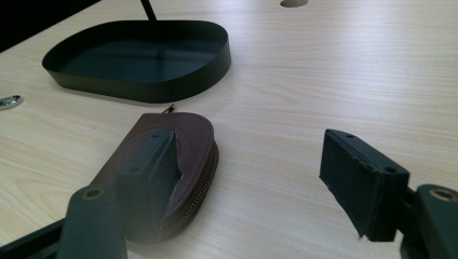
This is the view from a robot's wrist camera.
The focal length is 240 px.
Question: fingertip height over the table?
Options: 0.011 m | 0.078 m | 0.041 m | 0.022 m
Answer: 0.078 m

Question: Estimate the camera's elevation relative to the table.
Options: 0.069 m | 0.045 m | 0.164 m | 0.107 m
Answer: 0.164 m

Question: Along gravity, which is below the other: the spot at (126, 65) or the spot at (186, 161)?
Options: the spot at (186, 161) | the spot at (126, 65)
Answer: the spot at (126, 65)

